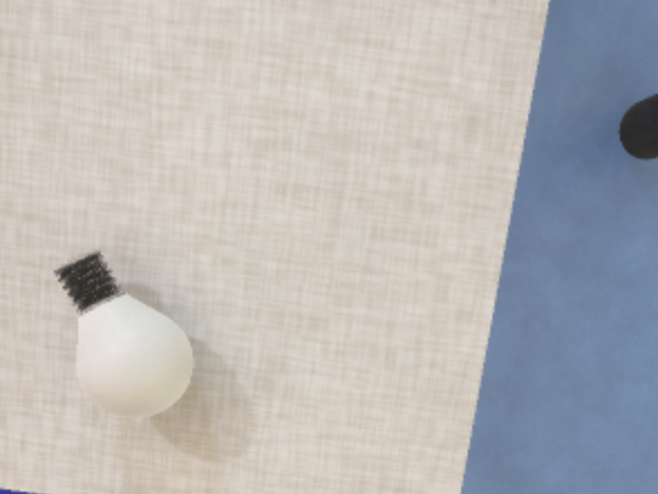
Prompt: Can you tell how far the bulb at <124, 343> is from the camera? Measure in centimeters.
Response: 16.7

Prompt: What distance separates the surface at <442, 331> from the camera? Measure in centimeters.
Response: 18.9

Prompt: What's farther from the viewpoint: the surface at <522, 423> or the surface at <356, 327>?
Response: surface at <522, 423>

Prompt: distance from camera to the surface at <305, 318>? Measure in centimeters.
Response: 19.2

Prompt: Range to the surface at <361, 52>? Measure in centimeters.
Response: 18.8

Prompt: So how far away from us is the surface at <86, 128> in this picture? Measure in centimeters.
Response: 19.4

